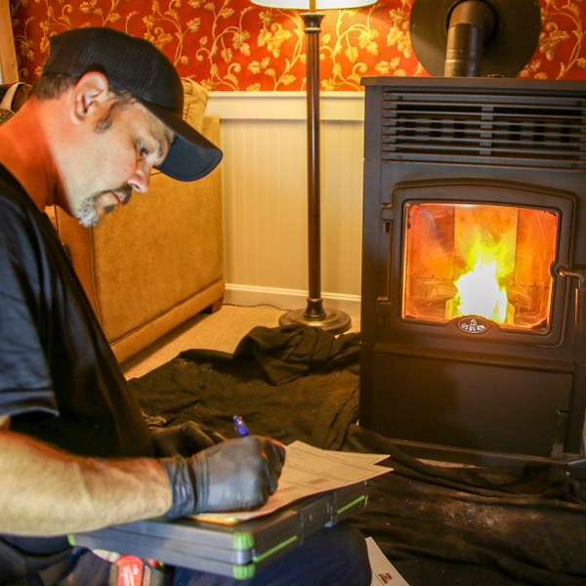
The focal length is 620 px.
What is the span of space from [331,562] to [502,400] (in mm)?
937

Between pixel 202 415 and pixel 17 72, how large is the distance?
210 cm

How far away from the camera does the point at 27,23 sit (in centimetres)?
298

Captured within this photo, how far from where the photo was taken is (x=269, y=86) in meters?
2.71

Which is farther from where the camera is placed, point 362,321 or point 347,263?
point 347,263

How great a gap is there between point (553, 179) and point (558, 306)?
32cm

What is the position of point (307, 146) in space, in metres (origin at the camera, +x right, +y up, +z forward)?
(0.06, 0.62, 2.63)

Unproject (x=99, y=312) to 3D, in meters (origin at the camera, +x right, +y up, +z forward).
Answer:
(-0.66, -0.06, 2.10)

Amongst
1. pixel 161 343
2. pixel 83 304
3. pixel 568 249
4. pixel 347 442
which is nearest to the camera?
pixel 83 304

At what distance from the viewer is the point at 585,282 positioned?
4.96 ft

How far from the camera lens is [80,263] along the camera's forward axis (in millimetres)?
2008

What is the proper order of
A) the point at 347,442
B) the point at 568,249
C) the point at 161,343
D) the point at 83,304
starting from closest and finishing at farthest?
1. the point at 83,304
2. the point at 568,249
3. the point at 347,442
4. the point at 161,343

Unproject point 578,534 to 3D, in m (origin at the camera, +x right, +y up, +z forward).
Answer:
(0.66, -0.55, 1.43)

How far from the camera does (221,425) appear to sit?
76.3 inches

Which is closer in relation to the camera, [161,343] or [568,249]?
[568,249]

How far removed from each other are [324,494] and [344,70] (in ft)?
7.02

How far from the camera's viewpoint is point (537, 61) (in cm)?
232

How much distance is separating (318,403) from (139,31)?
6.24 feet

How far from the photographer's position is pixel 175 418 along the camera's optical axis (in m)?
1.98

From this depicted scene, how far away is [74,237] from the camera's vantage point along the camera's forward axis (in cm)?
198

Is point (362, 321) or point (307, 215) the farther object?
point (307, 215)

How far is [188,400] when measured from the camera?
6.77 feet

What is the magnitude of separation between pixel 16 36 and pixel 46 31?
0.18m
